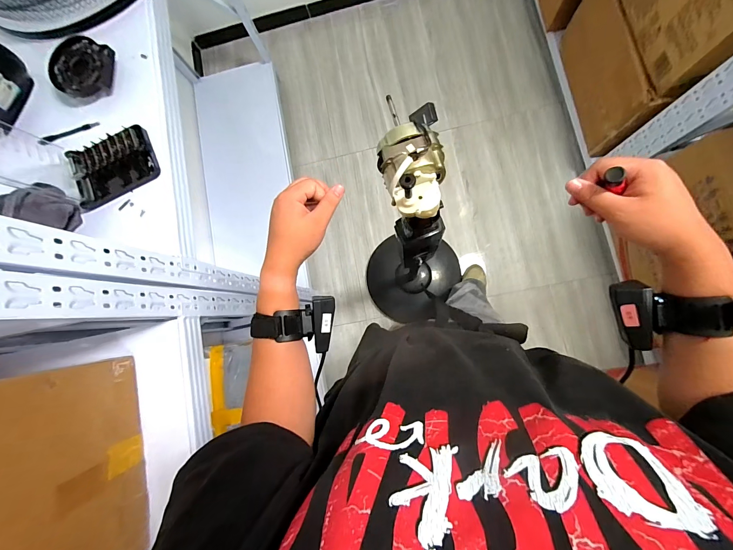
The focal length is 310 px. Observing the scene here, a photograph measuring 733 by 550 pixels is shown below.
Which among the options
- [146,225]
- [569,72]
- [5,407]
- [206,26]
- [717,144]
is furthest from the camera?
[206,26]

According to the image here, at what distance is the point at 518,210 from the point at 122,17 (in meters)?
1.442

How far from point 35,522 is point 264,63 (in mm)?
1722

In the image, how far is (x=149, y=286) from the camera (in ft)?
1.651

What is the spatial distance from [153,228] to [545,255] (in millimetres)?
1412

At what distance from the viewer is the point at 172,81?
0.669m

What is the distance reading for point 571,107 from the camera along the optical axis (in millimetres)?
1358

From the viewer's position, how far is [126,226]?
1.960ft

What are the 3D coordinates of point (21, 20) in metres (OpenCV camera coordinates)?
(-0.761, -0.561, 0.697)

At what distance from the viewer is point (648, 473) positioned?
188 mm

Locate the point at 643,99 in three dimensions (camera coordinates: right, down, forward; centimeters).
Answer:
(85.1, -53.8, 96.6)

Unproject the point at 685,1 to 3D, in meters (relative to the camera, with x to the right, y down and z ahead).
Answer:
(0.817, -0.697, 0.803)

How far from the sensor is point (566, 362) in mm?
362

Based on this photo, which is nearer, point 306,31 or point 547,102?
point 547,102

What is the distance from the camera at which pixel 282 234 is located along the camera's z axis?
1.222ft

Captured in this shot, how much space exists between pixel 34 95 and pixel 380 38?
1.496 m

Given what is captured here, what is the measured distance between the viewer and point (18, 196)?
57.0 centimetres

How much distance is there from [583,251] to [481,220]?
1.451ft

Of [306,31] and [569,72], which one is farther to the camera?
[306,31]

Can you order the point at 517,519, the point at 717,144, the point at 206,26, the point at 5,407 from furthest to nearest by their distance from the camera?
the point at 206,26, the point at 717,144, the point at 5,407, the point at 517,519

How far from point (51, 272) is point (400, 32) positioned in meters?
1.844

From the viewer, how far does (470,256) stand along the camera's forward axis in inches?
55.59
